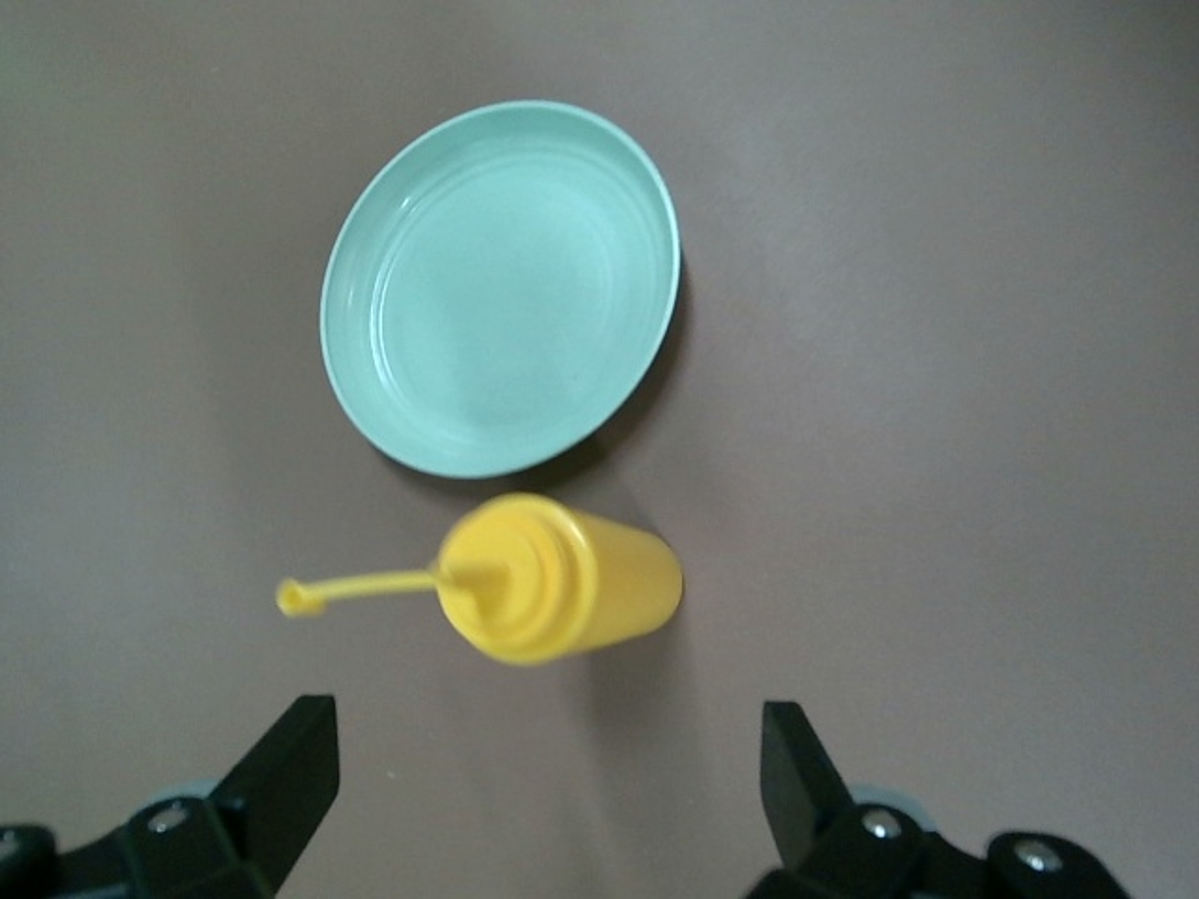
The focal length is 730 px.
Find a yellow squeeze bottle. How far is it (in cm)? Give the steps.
Location: (562, 581)
Edge pixels: (469, 641), (501, 497)
Apparent size = √((501 − 469)² + (641 − 497)²) = 148 px
Physical size ≈ 4.1 cm
Distance = focal length × physical size ÷ apparent size = 730 × 4.1 ÷ 148 = 20.2 cm
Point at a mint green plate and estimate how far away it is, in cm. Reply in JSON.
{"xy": [499, 281], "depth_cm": 38.5}
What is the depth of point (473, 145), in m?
0.392
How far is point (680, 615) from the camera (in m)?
0.327
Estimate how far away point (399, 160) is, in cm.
39.4
